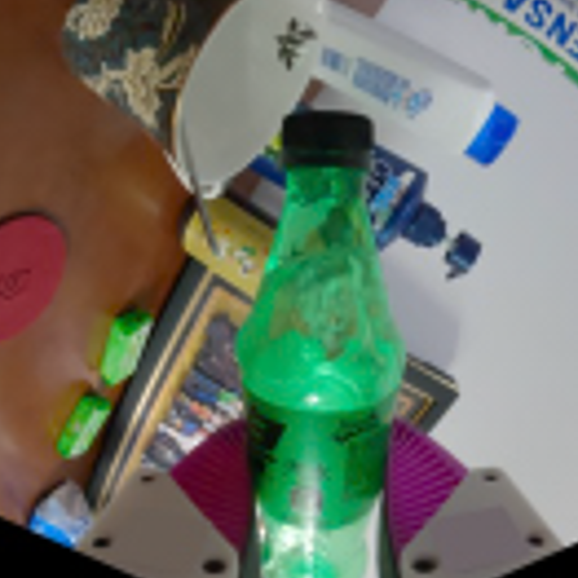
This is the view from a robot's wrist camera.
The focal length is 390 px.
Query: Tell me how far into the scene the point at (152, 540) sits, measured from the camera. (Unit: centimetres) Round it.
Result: 7 centimetres.
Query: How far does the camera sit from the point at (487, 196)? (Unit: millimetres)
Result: 431 millimetres.
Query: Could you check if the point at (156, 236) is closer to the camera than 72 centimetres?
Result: Yes.
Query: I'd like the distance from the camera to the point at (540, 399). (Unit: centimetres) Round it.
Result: 45 centimetres.
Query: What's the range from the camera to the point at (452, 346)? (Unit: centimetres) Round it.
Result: 47 centimetres.
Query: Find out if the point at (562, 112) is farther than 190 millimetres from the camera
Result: Yes.
